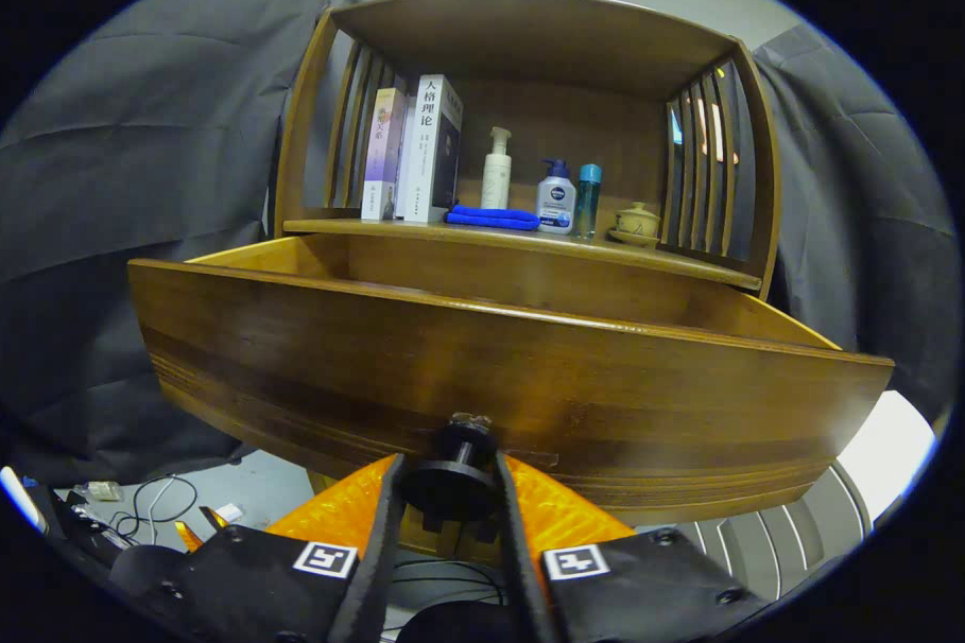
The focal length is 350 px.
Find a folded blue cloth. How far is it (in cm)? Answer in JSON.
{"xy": [493, 216], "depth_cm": 46.9}
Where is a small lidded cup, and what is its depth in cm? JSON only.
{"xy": [635, 224], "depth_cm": 48.3}
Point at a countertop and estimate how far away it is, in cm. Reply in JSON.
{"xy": [683, 262], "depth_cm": 28.1}
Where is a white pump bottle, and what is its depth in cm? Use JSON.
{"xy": [497, 172], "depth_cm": 49.7}
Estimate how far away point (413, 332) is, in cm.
13.9
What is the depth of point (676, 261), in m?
0.28
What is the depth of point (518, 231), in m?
0.39
